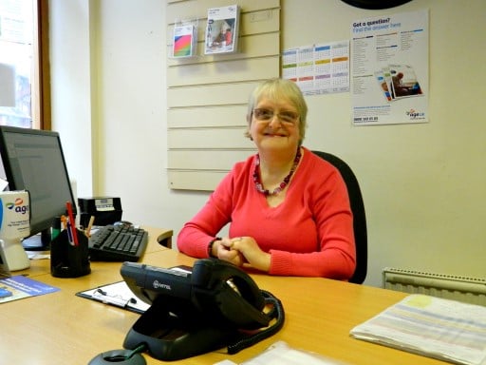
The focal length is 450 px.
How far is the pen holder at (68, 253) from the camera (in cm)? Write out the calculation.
Edge pixels: (65, 229), (65, 278)
True size across the line of sight ≈ 13.4 cm
Apparent size = 278 - 229 = 49 px
Depth = focal length × true size / apparent size = 450 × 13.4 / 49 = 123.1 cm
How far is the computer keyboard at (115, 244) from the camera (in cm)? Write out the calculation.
Edge pixels: (89, 242), (147, 243)
True size across the line of sight ≈ 19.8 cm
Apparent size = √((147 - 89)² + (243 - 242)²) = 58 px
Depth = focal length × true size / apparent size = 450 × 19.8 / 58 = 153.6 cm
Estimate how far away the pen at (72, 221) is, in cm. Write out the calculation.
Edge pixels: (67, 202), (75, 246)
True size across the line of sight ≈ 12.0 cm
Apparent size = √((75 - 67)² + (246 - 202)²) = 45 px
Depth = focal length × true size / apparent size = 450 × 12.0 / 45 = 120.0 cm
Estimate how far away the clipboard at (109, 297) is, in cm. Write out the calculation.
Edge pixels: (78, 292), (146, 311)
True size across the line of sight ≈ 16.5 cm
Apparent size = √((146 - 78)² + (311 - 292)²) = 71 px
Depth = focal length × true size / apparent size = 450 × 16.5 / 71 = 104.6 cm
